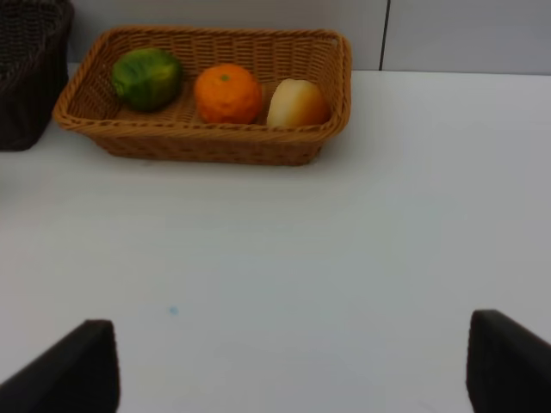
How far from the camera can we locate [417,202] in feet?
1.671

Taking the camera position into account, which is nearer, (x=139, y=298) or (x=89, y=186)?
(x=139, y=298)

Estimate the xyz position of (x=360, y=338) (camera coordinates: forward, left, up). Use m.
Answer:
(0.411, -0.068, -0.101)

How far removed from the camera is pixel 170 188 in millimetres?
540

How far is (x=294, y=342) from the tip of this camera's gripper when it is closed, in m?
0.302

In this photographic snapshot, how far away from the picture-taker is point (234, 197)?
1.728ft

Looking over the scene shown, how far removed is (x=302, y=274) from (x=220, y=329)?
0.282ft

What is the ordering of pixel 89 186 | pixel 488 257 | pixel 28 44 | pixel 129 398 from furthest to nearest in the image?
pixel 28 44 > pixel 89 186 > pixel 488 257 > pixel 129 398

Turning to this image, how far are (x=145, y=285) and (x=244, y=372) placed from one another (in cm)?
12.3

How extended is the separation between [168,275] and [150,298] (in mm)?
27

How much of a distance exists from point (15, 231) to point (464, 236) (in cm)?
42.6

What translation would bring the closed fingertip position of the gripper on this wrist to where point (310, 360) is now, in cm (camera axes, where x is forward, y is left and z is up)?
(28.1, -2.3, -8.5)

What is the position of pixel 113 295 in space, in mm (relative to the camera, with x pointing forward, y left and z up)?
(452, 139, -74)

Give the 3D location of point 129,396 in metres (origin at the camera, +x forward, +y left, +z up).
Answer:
(0.389, 0.107, -0.138)

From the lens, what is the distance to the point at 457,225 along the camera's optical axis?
0.486 meters

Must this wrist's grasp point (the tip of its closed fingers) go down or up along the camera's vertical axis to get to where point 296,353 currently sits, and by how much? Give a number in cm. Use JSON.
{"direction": "down", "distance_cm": 8.1}

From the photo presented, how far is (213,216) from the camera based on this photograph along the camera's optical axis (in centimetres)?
51.0

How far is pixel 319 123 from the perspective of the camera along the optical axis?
1.702ft

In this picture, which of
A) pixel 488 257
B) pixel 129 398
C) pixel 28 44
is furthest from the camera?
pixel 28 44

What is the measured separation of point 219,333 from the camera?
16.57 inches

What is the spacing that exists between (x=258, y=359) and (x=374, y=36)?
1.386ft

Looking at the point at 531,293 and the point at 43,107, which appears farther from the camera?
the point at 43,107

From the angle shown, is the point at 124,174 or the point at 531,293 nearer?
the point at 531,293

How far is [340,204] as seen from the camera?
0.513 m

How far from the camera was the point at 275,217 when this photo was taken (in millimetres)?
506

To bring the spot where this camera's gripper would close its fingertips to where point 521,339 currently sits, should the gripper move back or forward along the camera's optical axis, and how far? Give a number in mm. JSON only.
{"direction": "back", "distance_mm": 20}

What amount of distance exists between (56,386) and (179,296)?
0.362 metres
